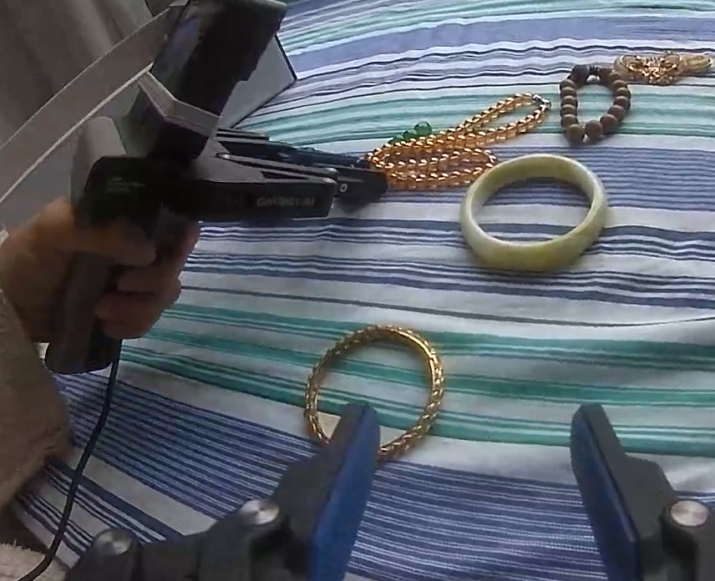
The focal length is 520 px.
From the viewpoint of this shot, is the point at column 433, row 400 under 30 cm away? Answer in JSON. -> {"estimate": true}
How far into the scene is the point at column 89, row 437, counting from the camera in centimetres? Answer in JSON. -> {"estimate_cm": 29.4}
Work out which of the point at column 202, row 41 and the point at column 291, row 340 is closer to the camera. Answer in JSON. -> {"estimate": "point at column 202, row 41"}
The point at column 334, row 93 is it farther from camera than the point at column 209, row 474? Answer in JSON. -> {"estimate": true}
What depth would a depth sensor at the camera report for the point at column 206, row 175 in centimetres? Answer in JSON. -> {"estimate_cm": 21.7}
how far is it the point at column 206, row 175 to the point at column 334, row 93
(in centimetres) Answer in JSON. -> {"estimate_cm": 26.1}
